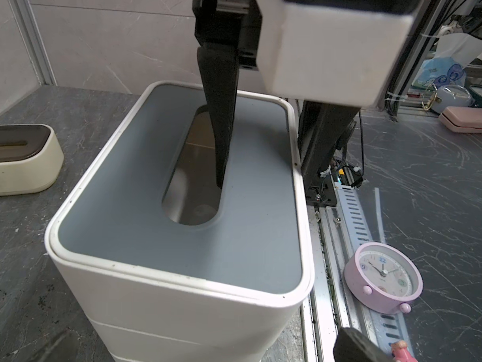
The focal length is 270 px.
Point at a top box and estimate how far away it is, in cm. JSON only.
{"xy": [178, 236], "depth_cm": 12.0}
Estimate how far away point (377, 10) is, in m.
0.055
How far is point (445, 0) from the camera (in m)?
0.570
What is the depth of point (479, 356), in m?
0.313
